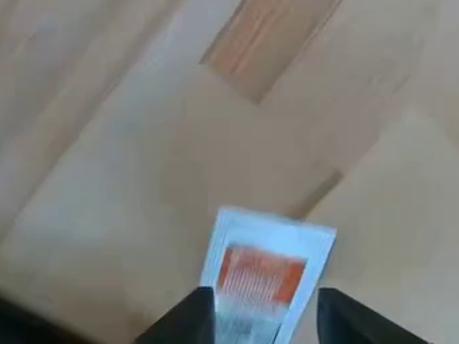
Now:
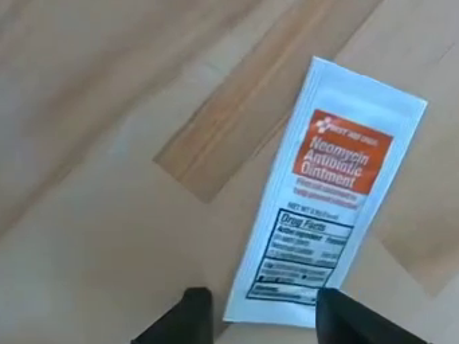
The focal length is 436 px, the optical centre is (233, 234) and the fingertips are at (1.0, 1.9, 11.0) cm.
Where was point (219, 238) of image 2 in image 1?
[276, 138]
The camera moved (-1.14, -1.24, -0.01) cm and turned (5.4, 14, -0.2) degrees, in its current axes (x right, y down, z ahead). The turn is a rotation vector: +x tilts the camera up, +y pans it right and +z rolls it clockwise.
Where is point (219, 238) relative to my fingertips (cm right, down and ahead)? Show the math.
Match in image 1: (276, 138)
Lens distortion: small
With the camera's turn undone = (276, 138) rotated by (-5.4, -14, 0.2) degrees = (169, 180)
Shift in y = 180 - 238 = -58 px
Pixels from centre = 180 - 234 = -54 px
Depth = (focal length × move down - pixels from centre × move ahead) / shift = (436 × (-1.24) - (-54) × (-0.01)) / (-58) = (-540.64 - 0.54) / (-58) = -541.18 / (-58) = 9.3 cm
Right of the camera = (x - centre x) × depth / focal length = (219 - 233) × 9.3 / 436 = -0.3 cm
Down from the camera = (y - centre y) × depth / focal length = (238 - 234) × 9.3 / 436 = 0.1 cm
From the fingertips = (right, down, depth) - fingertips = (-0.3, 0.1, 9.3) - (1.0, 1.9, 11.0) = (-1.3, -1.8, -1.7) cm
Between the fingers? no
